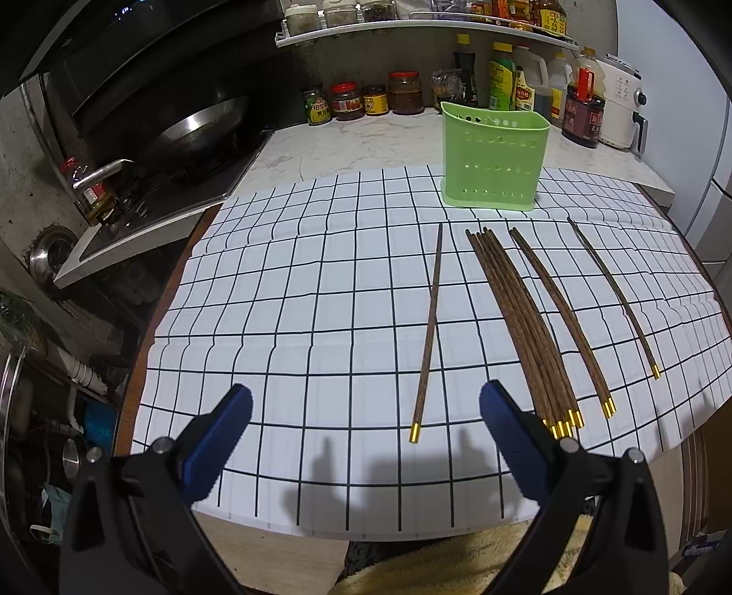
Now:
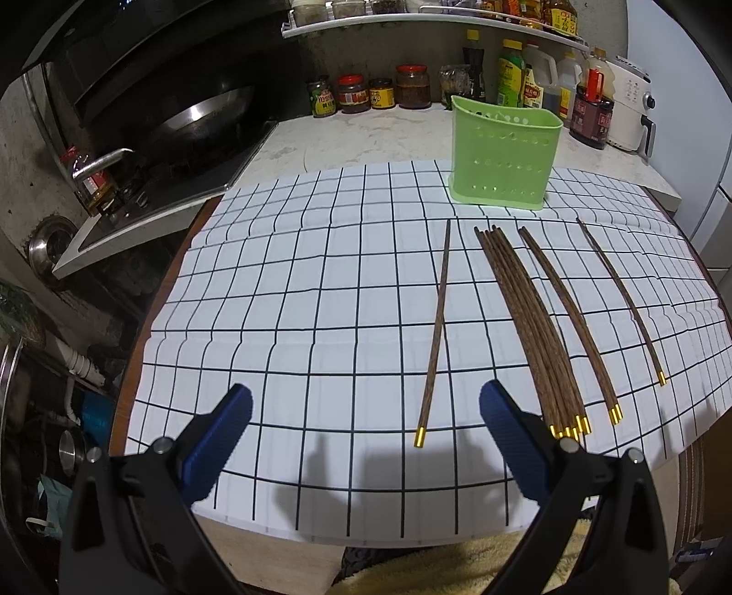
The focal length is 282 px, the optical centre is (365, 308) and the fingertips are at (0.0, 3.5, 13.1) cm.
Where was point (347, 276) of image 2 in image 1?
[342, 280]
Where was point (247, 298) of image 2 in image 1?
[247, 303]
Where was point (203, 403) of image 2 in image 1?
[206, 405]
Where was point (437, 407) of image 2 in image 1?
[431, 404]
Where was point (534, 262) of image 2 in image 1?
[524, 262]
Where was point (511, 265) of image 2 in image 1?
[502, 266]
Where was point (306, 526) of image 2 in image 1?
[307, 520]
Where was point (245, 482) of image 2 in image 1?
[247, 479]
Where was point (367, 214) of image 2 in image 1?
[361, 220]
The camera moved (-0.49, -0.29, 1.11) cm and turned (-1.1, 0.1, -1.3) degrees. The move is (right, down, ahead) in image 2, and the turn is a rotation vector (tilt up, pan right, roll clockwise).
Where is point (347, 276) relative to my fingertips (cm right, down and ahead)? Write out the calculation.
Match in image 1: (342, 280)
Lens distortion: small
With the camera's turn undone = (342, 280) rotated by (1.1, -0.1, 1.3) degrees = (342, 274)
Shift in x = 342 - 347 = -5 px, too small to triangulate
Depth ≈ 29.8 cm
Right of the camera = (x - centre x) · depth / focal length = (347 - 365) · 29.8 / 282 = -1.9 cm
Down from the camera = (y - centre y) · depth / focal length = (276 - 308) · 29.8 / 282 = -3.4 cm
Offset = (right, down, depth) - fingertips = (-1.9, -3.4, 29.8) - (0.0, 3.5, 13.1) = (-1.9, -6.9, 16.7) cm
Would closing now pinch that exact spot? no
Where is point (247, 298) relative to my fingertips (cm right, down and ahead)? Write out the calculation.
Match in image 1: (247, 303)
Lens distortion: small
With the camera's turn undone = (247, 303) rotated by (1.1, -0.1, 1.3) degrees = (247, 295)
Shift in y = 295 - 298 = -3 px, too small to triangulate
Depth ≈ 29.9 cm
Right of the camera ≈ -13.3 cm
Down from the camera ≈ -1.2 cm
Offset = (right, down, depth) - fingertips = (-13.3, -1.2, 29.9) - (0.0, 3.5, 13.1) = (-13.3, -4.7, 16.8) cm
Would closing now pinch that exact spot? no
